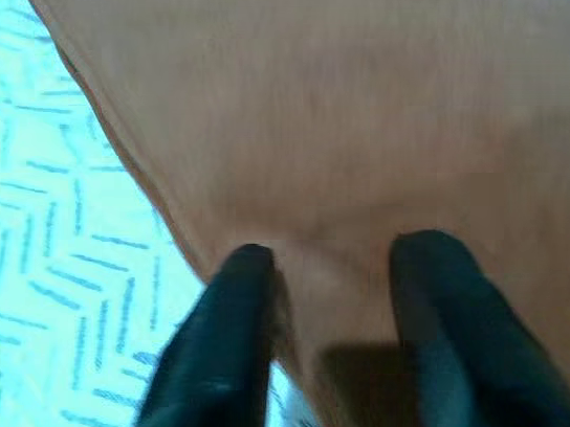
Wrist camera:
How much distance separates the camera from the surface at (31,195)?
About 242 mm.
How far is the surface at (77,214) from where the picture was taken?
About 233 mm.
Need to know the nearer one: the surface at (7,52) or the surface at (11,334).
The surface at (11,334).
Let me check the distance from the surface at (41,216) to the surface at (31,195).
About 16 mm.
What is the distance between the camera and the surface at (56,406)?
About 193 mm.
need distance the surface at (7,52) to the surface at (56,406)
About 231 mm.
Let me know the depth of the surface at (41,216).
About 236 mm.
